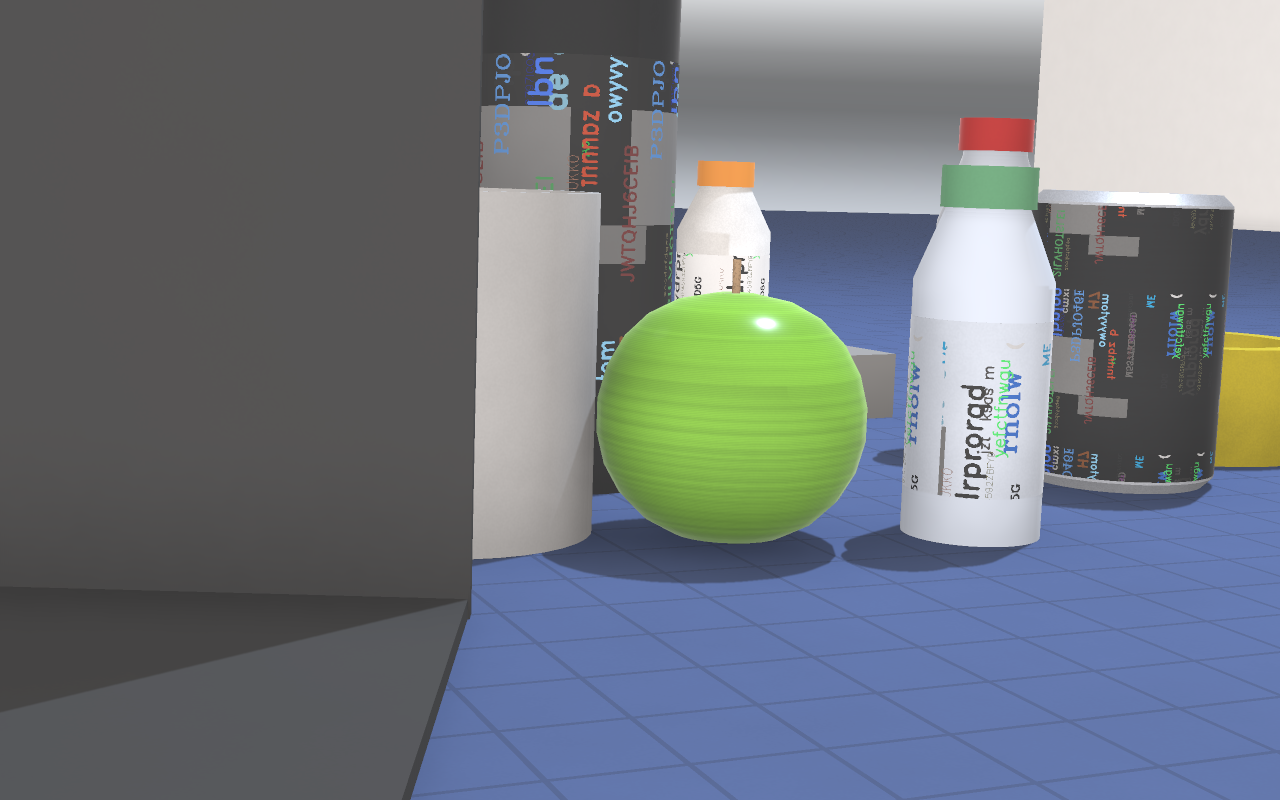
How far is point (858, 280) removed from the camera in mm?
1909

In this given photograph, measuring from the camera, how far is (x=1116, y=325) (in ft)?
2.031

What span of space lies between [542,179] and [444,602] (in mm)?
202

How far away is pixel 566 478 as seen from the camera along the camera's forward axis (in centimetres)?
50.6

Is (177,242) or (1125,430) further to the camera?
(1125,430)

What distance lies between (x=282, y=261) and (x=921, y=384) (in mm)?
215

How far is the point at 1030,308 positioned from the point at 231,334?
24.4cm

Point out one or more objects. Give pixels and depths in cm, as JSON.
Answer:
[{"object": "bottle", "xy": [979, 365], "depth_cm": 52.1}]

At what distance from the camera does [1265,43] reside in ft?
16.693

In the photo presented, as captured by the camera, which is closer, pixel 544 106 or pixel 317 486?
pixel 317 486

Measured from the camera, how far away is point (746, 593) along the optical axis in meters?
0.460

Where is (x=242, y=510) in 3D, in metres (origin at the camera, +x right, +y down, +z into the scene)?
(-0.098, 0.027, 0.420)

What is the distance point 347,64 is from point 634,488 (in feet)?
0.523

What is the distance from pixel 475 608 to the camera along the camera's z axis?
0.435m

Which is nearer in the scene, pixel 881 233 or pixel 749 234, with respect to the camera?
pixel 749 234

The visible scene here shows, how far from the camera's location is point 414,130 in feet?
1.339

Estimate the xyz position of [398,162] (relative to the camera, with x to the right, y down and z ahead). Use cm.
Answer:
(-5.8, -5.7, 40.9)

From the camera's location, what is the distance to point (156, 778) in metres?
0.294
